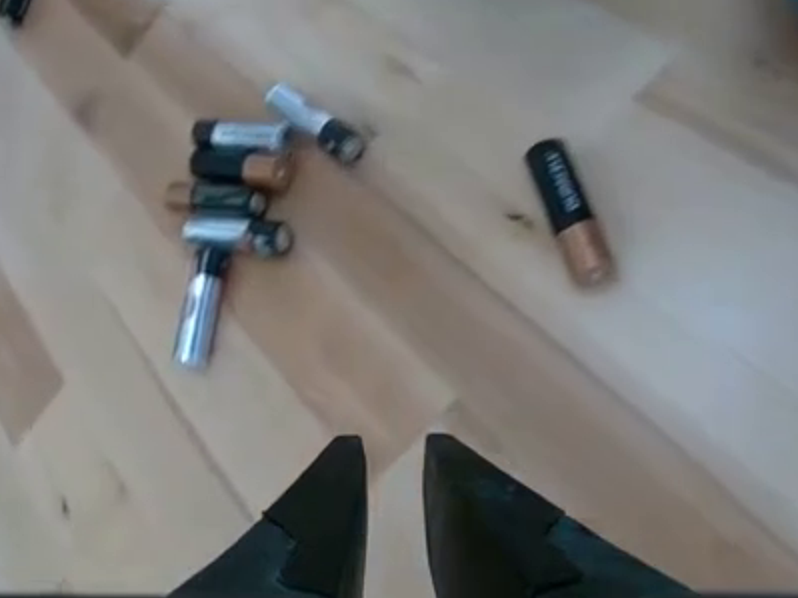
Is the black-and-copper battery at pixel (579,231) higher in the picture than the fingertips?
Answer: Yes.
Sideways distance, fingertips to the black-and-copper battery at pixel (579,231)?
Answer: Right: 6.7 centimeters.
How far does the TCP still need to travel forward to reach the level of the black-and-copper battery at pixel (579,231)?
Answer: Roughly 10.5 centimeters.
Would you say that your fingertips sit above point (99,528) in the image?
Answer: Yes.
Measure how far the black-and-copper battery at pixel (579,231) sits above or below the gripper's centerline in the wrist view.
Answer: Up: 2.2 centimeters.
